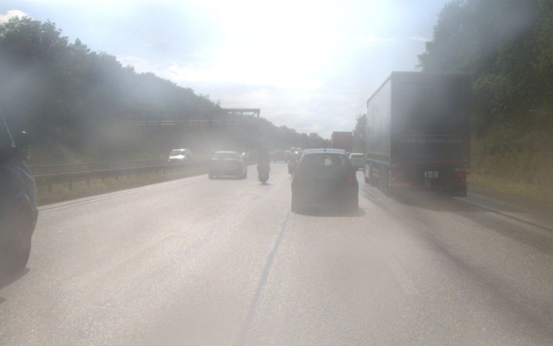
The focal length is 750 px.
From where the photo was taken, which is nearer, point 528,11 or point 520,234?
point 520,234

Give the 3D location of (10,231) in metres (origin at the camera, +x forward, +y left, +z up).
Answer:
(9.23, 3.14, -0.66)

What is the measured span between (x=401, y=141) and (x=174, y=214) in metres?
8.22

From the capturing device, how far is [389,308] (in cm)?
761

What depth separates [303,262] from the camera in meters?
10.5

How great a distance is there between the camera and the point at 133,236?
1368 centimetres

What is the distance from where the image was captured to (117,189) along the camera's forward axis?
2901cm

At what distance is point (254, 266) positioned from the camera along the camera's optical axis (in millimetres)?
10468

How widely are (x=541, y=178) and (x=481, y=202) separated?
14143 mm

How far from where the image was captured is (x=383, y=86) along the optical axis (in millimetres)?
27802

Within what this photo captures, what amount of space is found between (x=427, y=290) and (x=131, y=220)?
33.1 ft

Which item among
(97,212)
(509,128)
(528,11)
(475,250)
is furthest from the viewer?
(509,128)

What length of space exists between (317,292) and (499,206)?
1444cm

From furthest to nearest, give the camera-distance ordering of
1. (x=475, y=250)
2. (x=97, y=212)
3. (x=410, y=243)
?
(x=97, y=212)
(x=410, y=243)
(x=475, y=250)

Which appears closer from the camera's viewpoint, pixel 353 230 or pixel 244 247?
pixel 244 247

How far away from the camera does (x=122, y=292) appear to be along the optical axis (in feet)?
27.9

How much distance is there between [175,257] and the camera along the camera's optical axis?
36.9 ft

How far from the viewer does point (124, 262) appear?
10.7 metres

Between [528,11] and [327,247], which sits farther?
[528,11]

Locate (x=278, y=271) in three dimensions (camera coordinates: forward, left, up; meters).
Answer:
(9.76, -0.03, -1.20)

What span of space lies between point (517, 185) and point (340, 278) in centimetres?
2747

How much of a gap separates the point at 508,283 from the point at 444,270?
101 cm

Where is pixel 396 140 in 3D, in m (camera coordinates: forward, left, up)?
(23.53, -3.76, 0.96)
